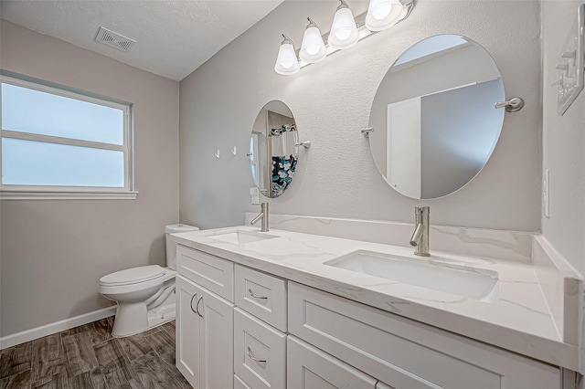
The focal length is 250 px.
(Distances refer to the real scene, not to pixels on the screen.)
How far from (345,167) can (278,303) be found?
774 mm

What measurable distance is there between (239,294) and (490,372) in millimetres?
818

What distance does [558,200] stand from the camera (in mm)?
572

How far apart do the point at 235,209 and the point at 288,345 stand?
1.38 meters

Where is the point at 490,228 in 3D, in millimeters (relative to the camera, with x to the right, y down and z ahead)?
(713, 124, 899)

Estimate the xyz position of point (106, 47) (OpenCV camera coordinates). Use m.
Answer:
(-1.60, -1.27, 2.14)

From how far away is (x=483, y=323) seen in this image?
458mm

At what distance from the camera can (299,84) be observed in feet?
5.15

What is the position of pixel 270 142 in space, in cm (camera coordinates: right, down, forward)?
(-16, -37, 177)

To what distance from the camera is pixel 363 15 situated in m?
1.23

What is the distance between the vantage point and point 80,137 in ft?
7.47

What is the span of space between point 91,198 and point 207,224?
103 cm

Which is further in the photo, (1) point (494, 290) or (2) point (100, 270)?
(2) point (100, 270)

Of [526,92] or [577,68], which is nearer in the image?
[577,68]

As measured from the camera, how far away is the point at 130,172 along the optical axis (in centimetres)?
252

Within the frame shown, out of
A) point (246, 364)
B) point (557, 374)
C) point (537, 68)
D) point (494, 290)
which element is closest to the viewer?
point (557, 374)

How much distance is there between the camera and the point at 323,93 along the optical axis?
4.70 feet

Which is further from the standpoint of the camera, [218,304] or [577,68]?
[218,304]

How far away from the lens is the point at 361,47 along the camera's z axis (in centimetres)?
126

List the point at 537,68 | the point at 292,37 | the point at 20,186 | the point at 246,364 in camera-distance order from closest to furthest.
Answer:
the point at 537,68, the point at 246,364, the point at 292,37, the point at 20,186

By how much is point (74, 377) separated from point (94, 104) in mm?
2202

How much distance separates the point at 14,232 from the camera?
1.88 m

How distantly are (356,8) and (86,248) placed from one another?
2.74m
